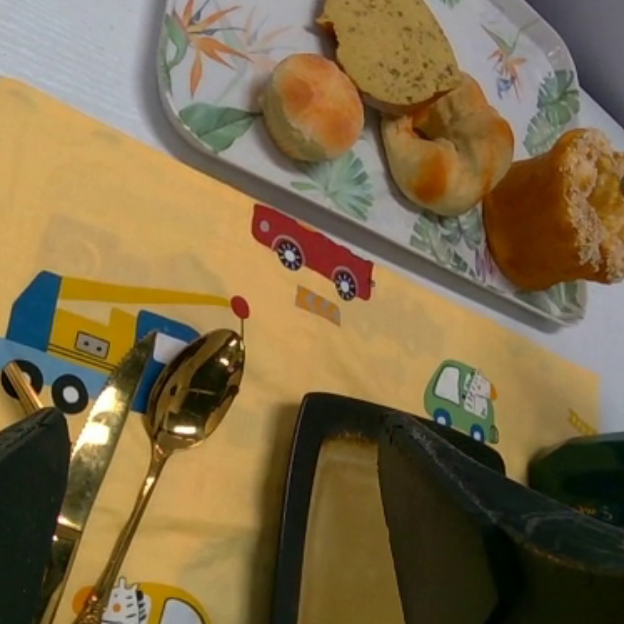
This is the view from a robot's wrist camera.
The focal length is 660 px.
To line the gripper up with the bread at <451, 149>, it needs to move 0.148m to the right.
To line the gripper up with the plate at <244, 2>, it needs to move 0.003m to the right.
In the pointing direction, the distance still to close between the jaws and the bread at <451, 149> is 0.320m.
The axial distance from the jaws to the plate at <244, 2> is 0.349m.
